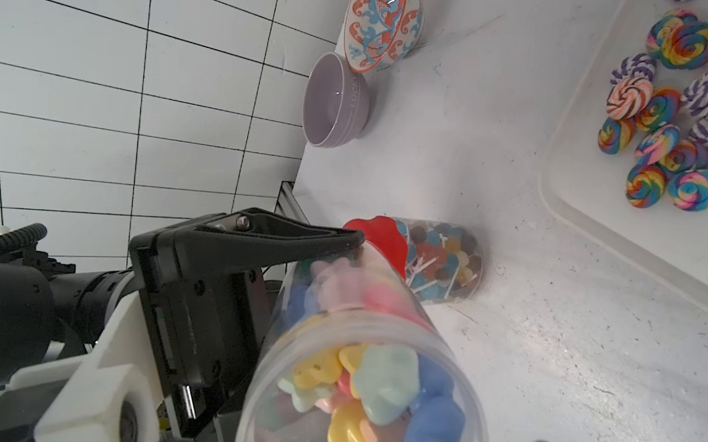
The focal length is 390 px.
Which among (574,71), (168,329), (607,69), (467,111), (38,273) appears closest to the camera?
(168,329)

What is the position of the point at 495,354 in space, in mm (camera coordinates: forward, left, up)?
(351, -128, -113)

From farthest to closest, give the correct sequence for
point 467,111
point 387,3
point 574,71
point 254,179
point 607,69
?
1. point 254,179
2. point 387,3
3. point 467,111
4. point 574,71
5. point 607,69

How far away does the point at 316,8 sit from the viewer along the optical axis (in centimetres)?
64.0

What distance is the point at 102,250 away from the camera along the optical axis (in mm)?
671

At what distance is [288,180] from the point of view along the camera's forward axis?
2.537 feet

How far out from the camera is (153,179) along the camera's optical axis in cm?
65.1

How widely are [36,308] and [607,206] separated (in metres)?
0.352

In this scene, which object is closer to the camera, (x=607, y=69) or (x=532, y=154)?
(x=607, y=69)

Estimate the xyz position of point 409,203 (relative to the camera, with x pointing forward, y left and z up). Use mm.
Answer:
(464, -64, 18)

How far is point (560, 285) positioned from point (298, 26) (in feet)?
1.760

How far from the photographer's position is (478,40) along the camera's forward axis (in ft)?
1.294

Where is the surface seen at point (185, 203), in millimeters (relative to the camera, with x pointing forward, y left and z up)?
(698, 300, 28)

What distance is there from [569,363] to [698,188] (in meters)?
0.141

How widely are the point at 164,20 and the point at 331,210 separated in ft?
1.116

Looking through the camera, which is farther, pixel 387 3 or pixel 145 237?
pixel 387 3

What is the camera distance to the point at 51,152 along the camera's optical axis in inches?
22.30

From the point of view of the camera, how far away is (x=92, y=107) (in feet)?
1.849

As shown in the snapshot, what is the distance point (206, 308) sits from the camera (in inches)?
7.22

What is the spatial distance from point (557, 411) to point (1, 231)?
75.2 cm

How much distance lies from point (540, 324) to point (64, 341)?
12.82 inches

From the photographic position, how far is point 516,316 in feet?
1.103

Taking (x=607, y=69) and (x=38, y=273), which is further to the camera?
(x=607, y=69)
